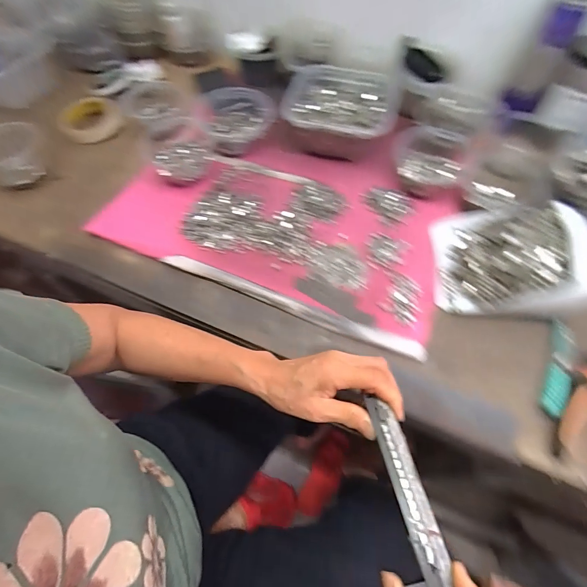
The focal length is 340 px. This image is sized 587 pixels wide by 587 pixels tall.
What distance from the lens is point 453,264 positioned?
1.601 feet

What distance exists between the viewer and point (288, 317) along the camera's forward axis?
18.17 inches

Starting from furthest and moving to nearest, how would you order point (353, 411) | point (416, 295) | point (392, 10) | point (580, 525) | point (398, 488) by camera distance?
point (580, 525) → point (392, 10) → point (416, 295) → point (353, 411) → point (398, 488)

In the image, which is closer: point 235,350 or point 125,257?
point 235,350

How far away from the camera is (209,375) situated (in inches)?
14.34

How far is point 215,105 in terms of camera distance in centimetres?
64.6

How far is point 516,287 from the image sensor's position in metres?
0.429

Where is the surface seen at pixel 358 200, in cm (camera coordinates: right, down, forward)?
(10.6, -15.1, 55.1)

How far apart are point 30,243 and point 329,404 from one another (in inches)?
20.83

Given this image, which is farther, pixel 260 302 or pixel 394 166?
pixel 394 166

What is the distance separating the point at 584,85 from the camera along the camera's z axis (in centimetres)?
52.0

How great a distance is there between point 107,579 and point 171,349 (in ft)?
0.631

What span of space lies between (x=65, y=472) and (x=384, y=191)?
52.2 centimetres

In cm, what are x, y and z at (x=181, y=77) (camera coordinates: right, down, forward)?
(-23.2, -45.0, 70.6)

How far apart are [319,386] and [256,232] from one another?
283 mm

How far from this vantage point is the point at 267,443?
57.2 cm

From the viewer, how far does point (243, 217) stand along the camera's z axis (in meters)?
0.527

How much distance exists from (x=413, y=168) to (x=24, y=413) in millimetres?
562

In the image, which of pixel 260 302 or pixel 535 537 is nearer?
pixel 260 302

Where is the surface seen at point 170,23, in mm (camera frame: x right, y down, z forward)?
(-250, -549, 690)

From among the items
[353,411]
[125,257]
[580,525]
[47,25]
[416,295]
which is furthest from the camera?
[580,525]

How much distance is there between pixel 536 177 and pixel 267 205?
17.71 inches

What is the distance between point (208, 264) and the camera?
494 mm
